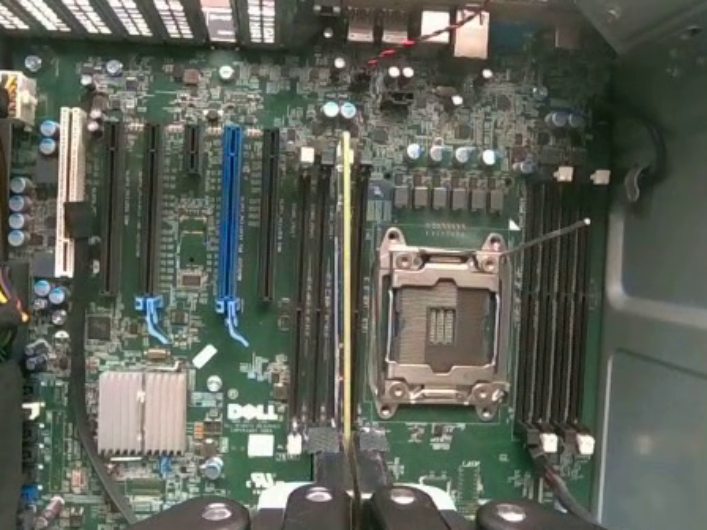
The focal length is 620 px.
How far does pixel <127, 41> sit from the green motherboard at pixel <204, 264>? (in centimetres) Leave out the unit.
12.4

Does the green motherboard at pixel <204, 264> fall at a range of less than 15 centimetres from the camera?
No

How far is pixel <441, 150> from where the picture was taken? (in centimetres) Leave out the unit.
33.3

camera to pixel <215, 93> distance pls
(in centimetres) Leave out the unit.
32.3

